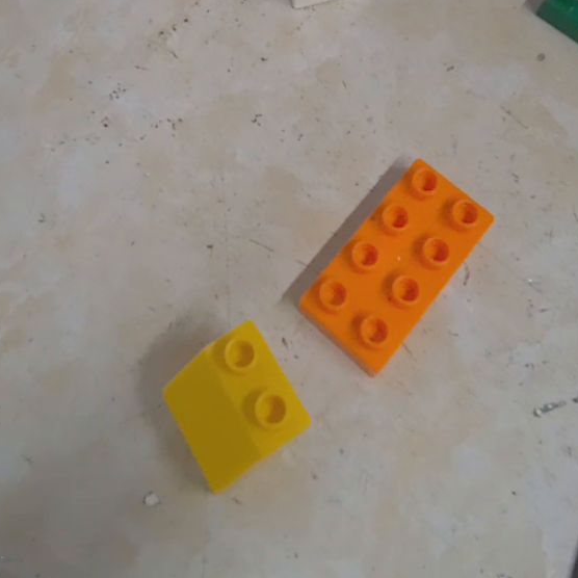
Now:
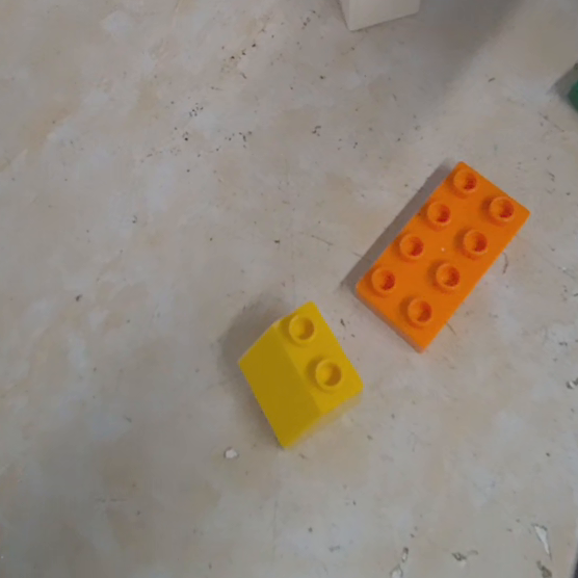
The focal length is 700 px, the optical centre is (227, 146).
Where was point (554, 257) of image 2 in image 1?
[518, 267]
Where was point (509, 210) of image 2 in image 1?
[472, 215]
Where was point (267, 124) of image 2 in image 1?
[201, 110]
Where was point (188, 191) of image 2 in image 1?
[107, 186]
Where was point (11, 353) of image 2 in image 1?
out of view
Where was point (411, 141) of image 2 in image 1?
[362, 134]
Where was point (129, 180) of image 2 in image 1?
[37, 171]
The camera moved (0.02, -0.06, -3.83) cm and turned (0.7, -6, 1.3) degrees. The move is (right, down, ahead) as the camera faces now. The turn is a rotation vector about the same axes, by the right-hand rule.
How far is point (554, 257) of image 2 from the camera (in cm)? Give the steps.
Match in image 1: (518, 267)
Lens distortion: small, but non-square pixels can throw off triangulation
Depth ≈ 25.4 cm
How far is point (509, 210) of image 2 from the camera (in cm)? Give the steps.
Match in image 1: (472, 215)
Lens distortion: small
Without the rotation = (472, 215) rotated by (-0.7, 6, -1.3) degrees = (560, 220)
Parallax in x = 560 - 509 = 51 px
Pixels from centre = 560 - 227 = 333 px
Depth = (focal length * move right - pixels from centre * move ahead) / parallax = (700 * 0.02 - 333 * (-3.83)) / 51 = (14 - (-1275.39)) / 51 = 1289.39 / 51 = 25.3 cm
